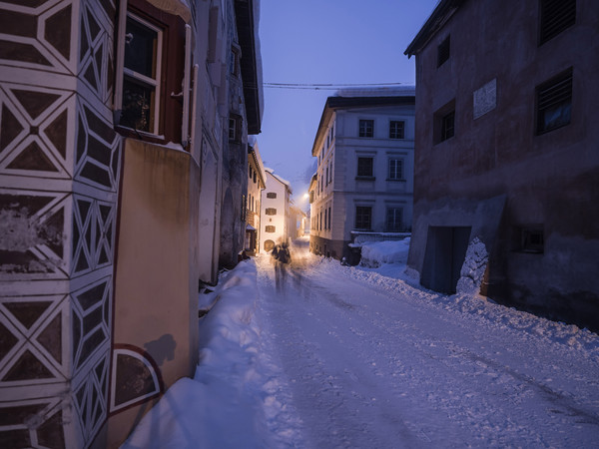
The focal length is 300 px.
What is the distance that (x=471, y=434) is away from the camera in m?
2.83

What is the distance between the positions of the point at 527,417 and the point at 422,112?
11.4m

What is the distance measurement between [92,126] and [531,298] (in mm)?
8724

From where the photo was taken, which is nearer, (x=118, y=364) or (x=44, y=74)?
(x=44, y=74)

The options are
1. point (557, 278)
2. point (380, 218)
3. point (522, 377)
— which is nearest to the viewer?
point (522, 377)

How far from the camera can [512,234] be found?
25.3ft

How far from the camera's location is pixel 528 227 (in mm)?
7453

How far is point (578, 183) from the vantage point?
6.14 metres

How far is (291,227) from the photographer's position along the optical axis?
57.8 metres

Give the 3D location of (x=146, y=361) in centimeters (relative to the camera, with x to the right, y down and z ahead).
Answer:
(-141, 126, 276)

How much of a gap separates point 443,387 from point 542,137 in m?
6.53

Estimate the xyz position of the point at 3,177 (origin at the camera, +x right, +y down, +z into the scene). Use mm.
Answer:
(-1753, -281, 1778)

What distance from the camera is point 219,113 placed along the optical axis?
9.69m

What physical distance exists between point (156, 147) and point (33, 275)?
150 centimetres

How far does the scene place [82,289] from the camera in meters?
2.06

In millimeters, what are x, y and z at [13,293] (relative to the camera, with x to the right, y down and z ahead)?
(-1718, 417, 1804)

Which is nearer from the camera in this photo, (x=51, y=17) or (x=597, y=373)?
(x=51, y=17)

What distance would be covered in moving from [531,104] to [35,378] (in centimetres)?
997

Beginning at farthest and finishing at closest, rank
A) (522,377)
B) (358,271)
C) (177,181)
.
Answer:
(358,271), (522,377), (177,181)

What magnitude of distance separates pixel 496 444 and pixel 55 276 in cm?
379

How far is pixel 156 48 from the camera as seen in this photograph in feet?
10.3

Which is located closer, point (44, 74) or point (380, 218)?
point (44, 74)

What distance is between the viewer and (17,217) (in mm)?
1814
